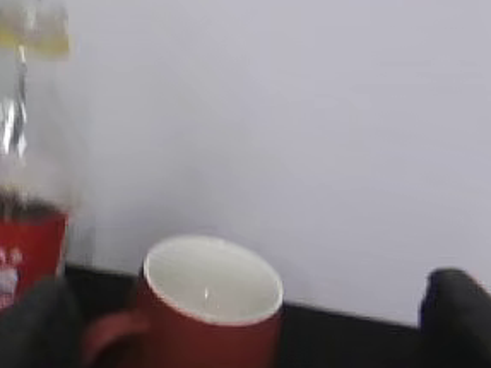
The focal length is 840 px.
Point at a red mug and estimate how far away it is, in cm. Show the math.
Location: (201, 322)
Opposite edges: (115, 314), (272, 362)
Size in pixels = sqrt((272 - 115)**2 + (362 - 314)**2) = 164 px
Actual size ~ 8.7 cm
Distance = focal length * actual size / size in pixels = 840 * 8.7 / 164 = 44.6 cm
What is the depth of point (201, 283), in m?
0.479
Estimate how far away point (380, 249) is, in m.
0.600
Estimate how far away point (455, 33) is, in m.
0.536
